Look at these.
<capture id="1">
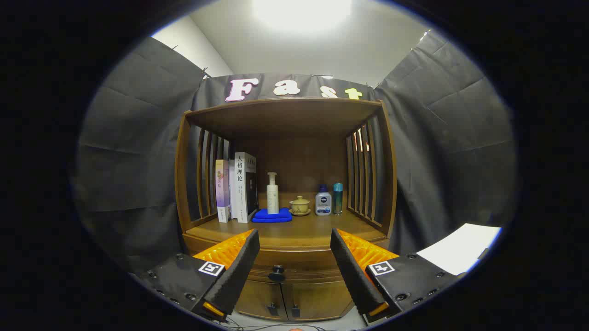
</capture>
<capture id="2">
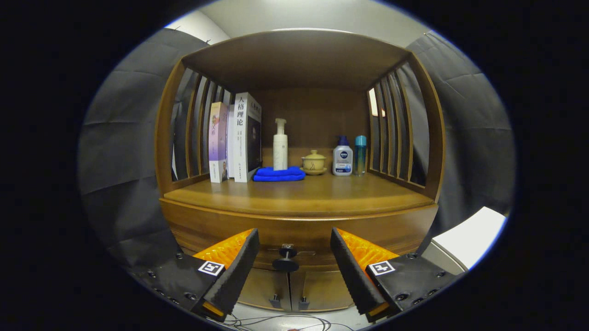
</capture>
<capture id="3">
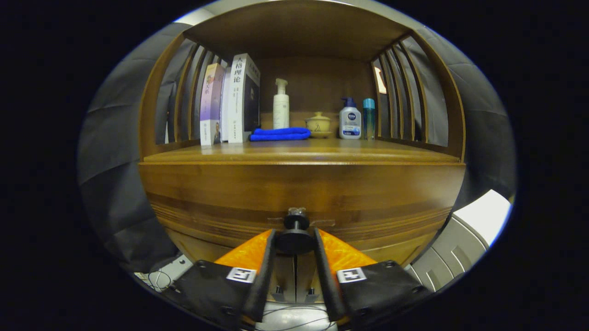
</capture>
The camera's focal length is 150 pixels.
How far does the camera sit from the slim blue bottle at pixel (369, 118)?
14.7 inches.
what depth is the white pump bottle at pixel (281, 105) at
13.8 inches.
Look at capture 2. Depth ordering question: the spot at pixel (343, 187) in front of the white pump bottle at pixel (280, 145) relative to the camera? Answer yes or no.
Yes.
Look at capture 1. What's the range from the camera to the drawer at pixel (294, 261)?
10.5 inches.
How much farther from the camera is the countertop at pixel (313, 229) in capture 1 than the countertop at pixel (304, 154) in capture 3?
9.7 inches.
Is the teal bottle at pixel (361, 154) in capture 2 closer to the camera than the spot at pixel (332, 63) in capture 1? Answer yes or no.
Yes.
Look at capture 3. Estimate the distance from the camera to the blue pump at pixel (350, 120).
14.7 inches.
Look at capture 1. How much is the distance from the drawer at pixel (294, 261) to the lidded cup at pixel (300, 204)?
11.3 inches.
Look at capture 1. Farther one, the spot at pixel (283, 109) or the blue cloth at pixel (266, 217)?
The blue cloth at pixel (266, 217).
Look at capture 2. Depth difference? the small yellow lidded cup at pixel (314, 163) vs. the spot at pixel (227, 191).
6.5 inches.
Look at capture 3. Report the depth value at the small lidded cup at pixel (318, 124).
14.8 inches.
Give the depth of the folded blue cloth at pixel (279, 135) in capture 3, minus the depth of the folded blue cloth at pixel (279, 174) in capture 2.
-2.4 inches.
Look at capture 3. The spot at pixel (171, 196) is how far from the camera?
6.1 inches.
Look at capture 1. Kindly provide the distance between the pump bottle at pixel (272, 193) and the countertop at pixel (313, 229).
8.8 inches.
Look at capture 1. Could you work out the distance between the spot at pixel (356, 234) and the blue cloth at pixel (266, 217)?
11.3 inches.
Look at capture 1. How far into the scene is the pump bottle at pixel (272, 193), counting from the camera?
21.3 inches.
